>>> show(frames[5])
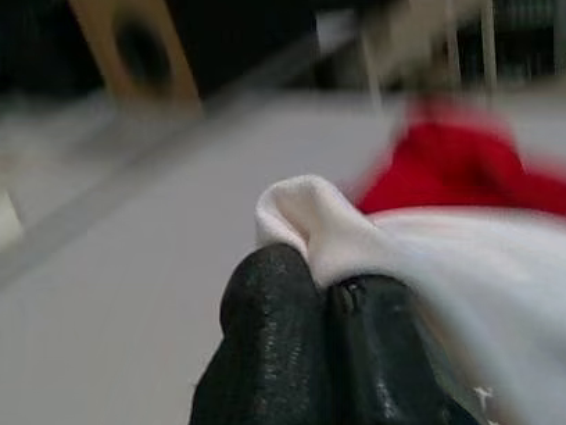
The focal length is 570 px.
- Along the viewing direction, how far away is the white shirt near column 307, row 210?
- 10 cm
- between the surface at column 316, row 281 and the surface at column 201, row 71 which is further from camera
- the surface at column 201, row 71
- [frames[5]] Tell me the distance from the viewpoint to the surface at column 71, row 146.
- 84 cm
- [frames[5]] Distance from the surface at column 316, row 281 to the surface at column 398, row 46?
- 102 cm
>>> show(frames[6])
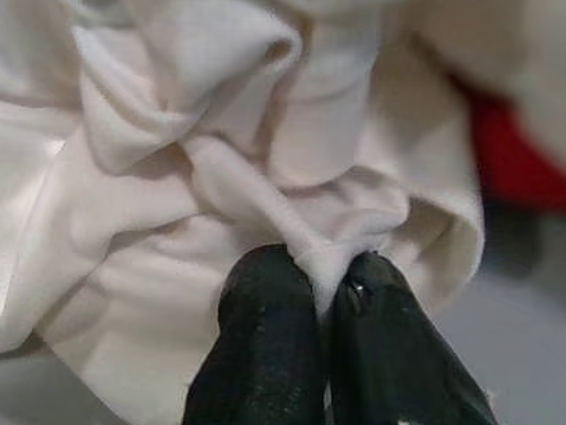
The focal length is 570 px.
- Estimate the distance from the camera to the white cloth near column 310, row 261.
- 8 cm
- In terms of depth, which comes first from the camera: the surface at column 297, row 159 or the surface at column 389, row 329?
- the surface at column 389, row 329
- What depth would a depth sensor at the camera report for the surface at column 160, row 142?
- 9 cm
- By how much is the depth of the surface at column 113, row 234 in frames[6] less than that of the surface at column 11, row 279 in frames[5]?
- 45 cm
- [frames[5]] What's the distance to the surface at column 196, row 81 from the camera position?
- 78 cm
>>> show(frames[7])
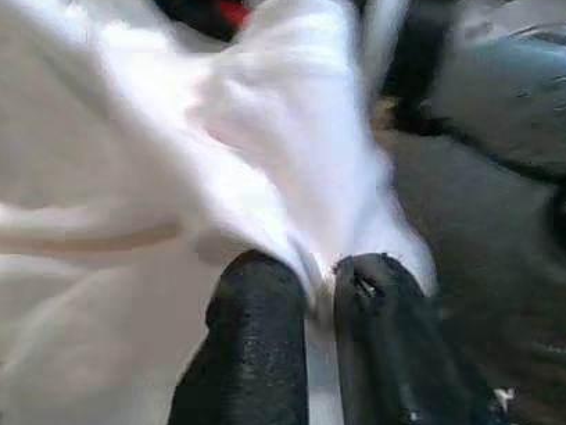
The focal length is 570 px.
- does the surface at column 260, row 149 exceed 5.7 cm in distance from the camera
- yes
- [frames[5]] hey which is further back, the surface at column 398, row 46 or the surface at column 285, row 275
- the surface at column 398, row 46
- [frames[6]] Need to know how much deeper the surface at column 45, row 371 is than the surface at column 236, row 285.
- 3 cm
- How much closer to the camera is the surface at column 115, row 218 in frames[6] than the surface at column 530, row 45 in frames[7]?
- 11 cm
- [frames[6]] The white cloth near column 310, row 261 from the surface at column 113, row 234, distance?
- 4 cm
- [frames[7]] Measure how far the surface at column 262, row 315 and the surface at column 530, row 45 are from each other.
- 18 cm
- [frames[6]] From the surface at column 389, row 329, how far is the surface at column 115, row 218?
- 6 cm
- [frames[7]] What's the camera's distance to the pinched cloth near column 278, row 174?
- 11 cm
